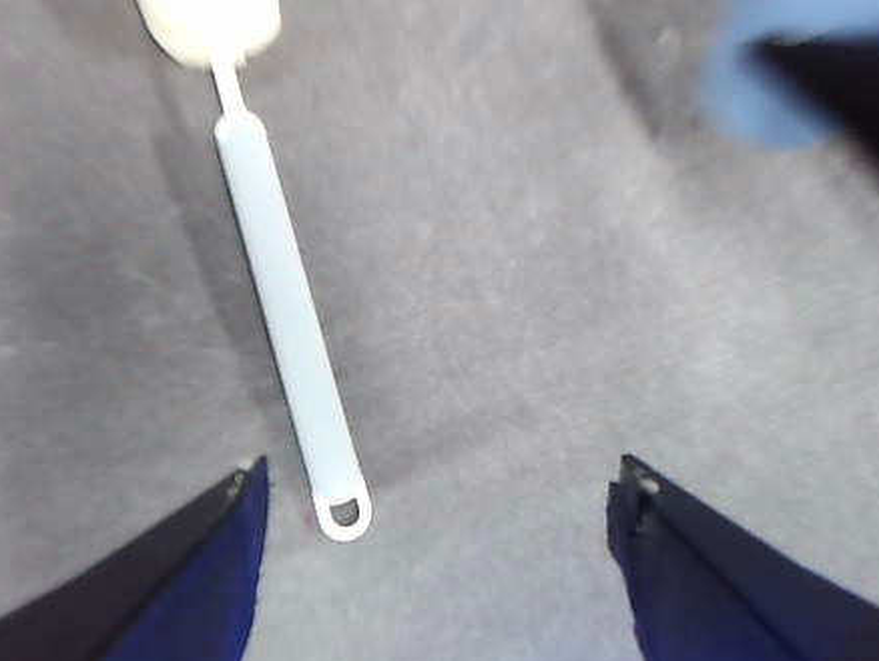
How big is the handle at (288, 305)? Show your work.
Actual span ≈ 17.1 cm
Edges: (236, 110), (352, 539)
Span in the image = √((352 − 236)² + (539 − 110)²) = 444 px
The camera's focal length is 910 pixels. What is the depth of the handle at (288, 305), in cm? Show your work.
Depth = focal length × actual span / span in the image = 910 × 17.1 / 444 = 35.0 cm
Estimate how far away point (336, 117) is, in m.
0.393
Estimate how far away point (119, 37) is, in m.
0.388
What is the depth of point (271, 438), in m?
0.342
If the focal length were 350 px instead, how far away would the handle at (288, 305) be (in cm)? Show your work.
Depth = focal length × actual span / span in the image = 350 × 17.1 / 444 = 13.5 cm
